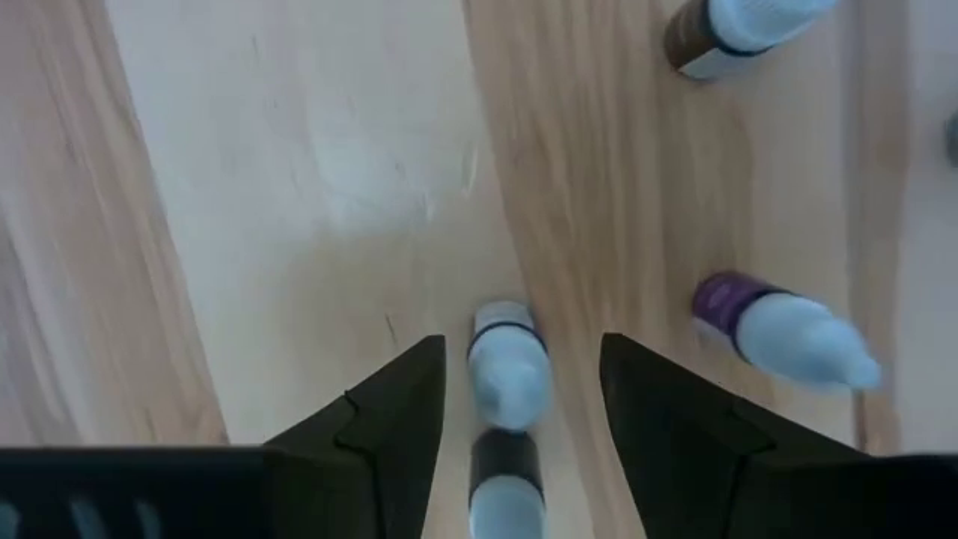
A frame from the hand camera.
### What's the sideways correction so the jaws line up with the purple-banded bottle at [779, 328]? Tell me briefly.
Something like 5.0 cm to the right.

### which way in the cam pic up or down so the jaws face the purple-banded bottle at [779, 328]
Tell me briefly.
Should be up.

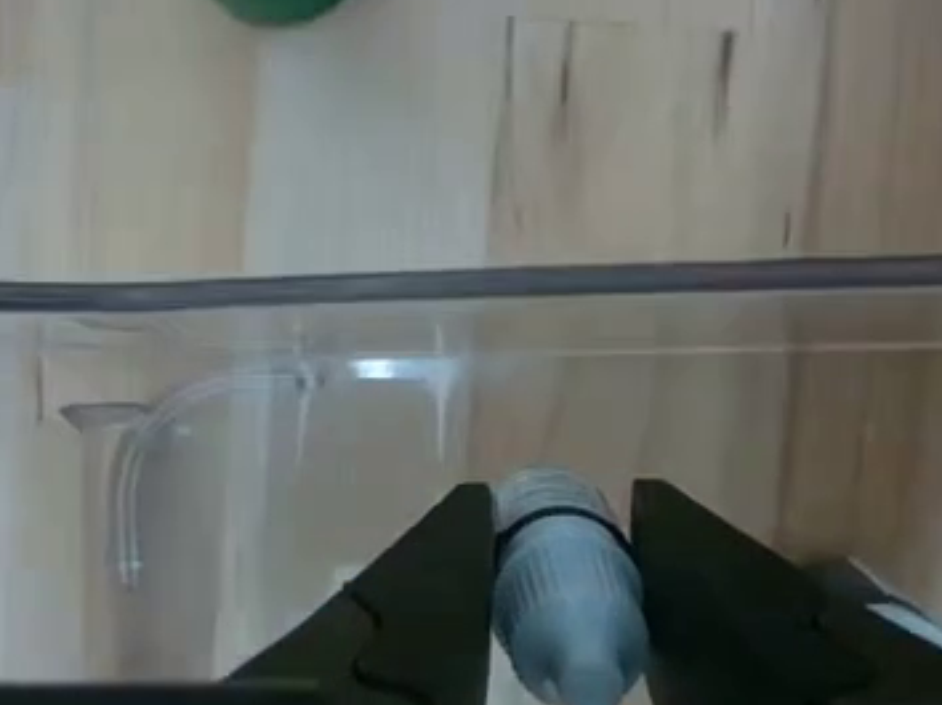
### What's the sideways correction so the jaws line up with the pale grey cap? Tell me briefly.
Something like 0.2 cm to the left.

